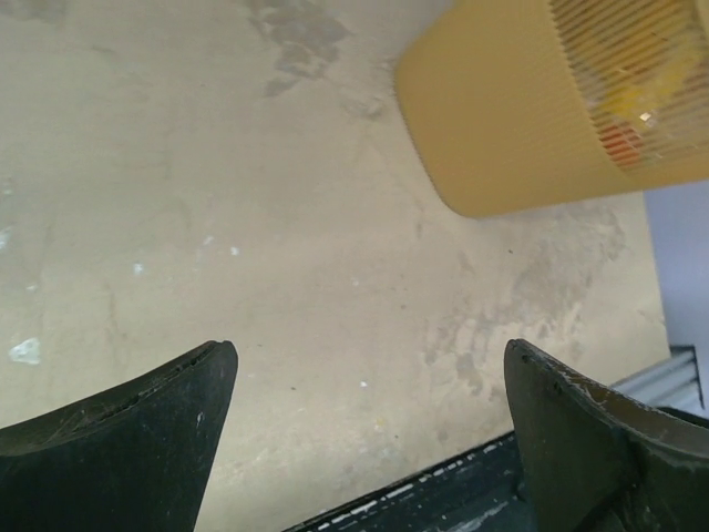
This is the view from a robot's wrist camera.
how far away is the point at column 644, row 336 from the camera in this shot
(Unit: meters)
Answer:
approximately 0.655 m
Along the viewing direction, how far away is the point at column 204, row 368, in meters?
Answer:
approximately 0.125 m
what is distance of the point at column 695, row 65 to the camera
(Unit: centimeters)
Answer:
approximately 25.0 cm
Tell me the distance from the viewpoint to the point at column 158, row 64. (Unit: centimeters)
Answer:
approximately 38.3 cm
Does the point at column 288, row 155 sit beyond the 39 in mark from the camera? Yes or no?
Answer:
no
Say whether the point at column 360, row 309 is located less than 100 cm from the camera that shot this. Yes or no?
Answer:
yes
